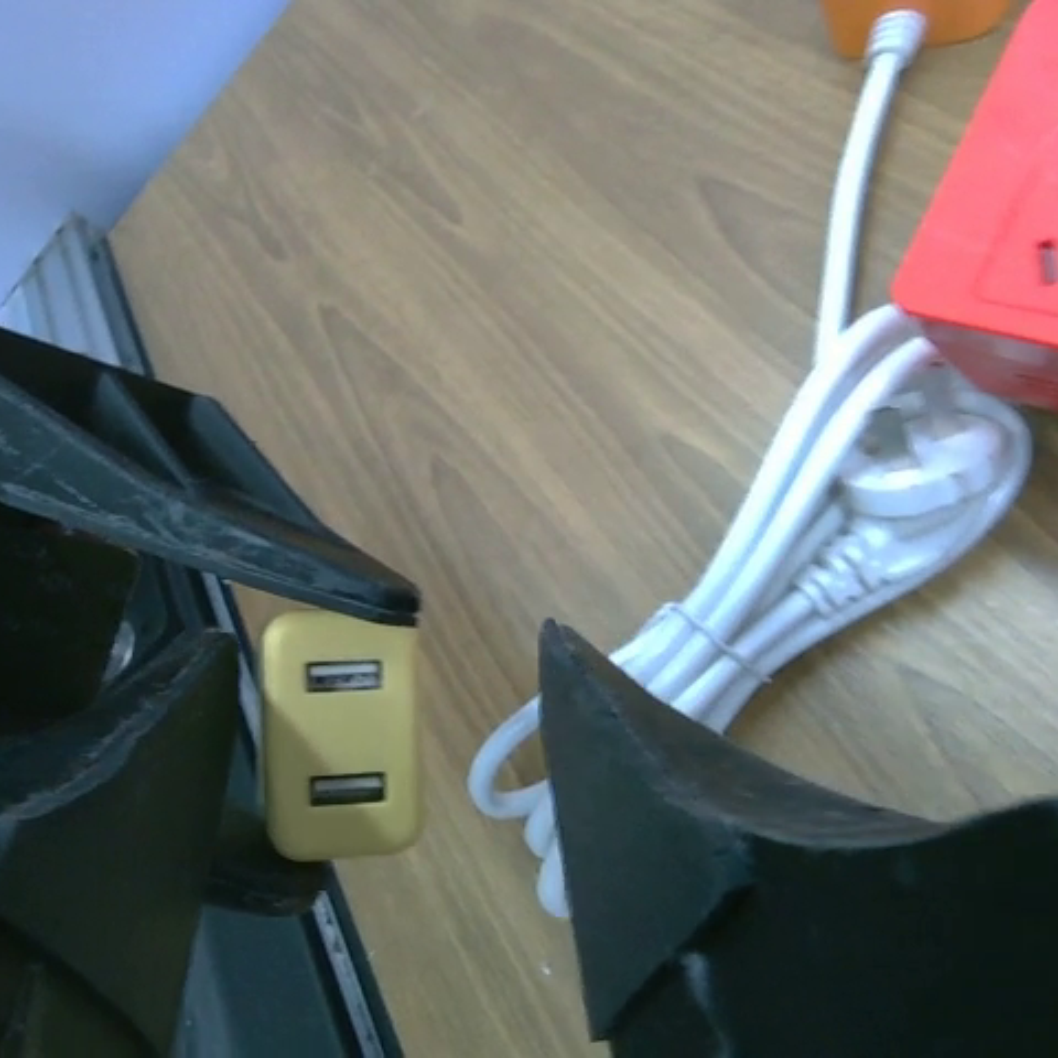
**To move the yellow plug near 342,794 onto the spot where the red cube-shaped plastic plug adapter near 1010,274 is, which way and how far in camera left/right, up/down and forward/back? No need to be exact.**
right by 11 cm, up by 9 cm and forward by 1 cm

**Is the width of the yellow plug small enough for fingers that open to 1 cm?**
no

